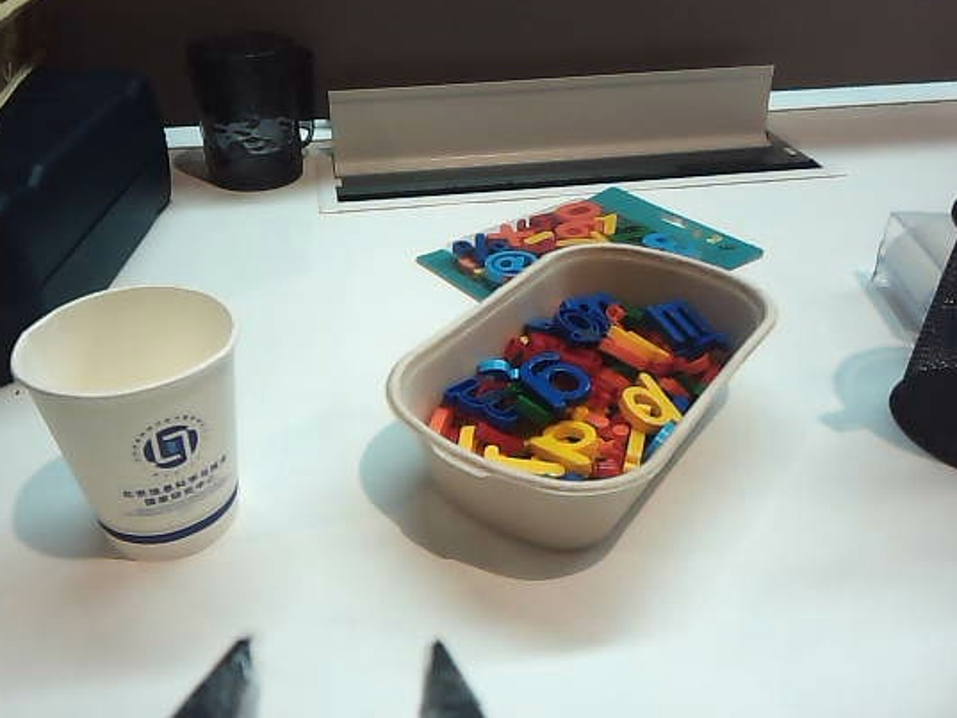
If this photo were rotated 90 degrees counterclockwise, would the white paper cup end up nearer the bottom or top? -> bottom
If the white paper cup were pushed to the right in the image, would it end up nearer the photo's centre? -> yes
